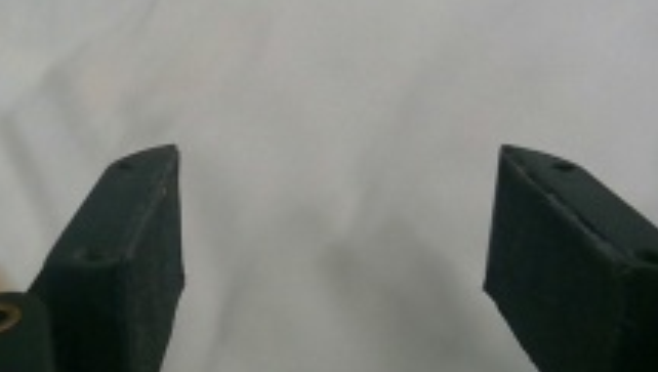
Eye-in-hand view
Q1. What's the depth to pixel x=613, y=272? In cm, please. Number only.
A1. 7

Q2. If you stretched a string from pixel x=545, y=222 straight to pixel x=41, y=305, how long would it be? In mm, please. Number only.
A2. 63

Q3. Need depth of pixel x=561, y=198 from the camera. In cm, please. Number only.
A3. 9

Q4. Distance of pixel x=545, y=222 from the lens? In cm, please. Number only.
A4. 9

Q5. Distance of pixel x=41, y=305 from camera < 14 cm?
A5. yes

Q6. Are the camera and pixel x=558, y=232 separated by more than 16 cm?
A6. no

